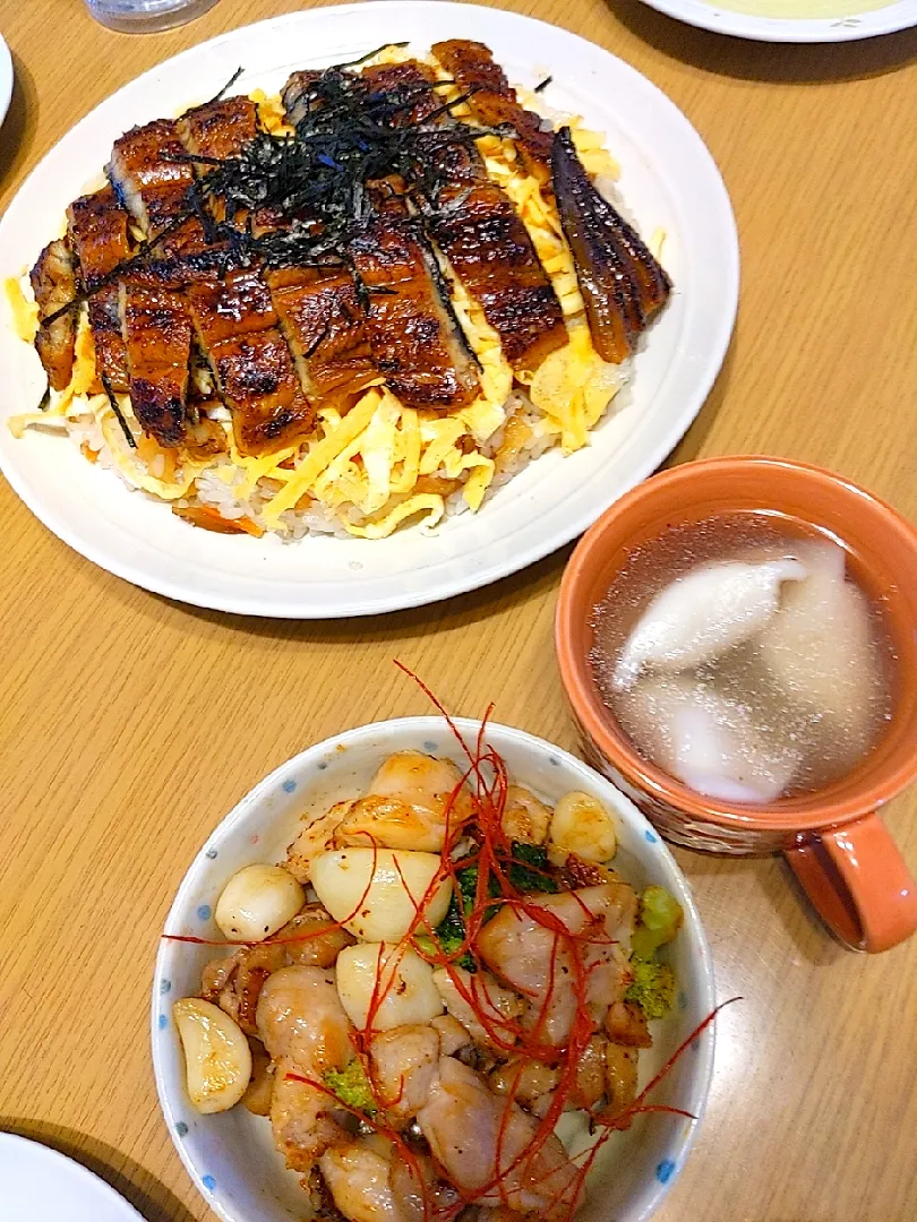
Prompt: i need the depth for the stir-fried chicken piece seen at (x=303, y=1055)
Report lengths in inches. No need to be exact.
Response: About 12 in

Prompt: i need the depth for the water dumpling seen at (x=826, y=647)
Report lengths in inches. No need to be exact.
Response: About 13 in

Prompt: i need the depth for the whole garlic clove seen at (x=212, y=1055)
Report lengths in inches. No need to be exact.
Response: About 12 in

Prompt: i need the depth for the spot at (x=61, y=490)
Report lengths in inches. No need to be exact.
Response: About 17 in

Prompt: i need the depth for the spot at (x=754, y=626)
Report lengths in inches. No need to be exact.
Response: About 14 in

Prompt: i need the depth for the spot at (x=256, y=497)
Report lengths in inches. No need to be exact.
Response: About 17 in

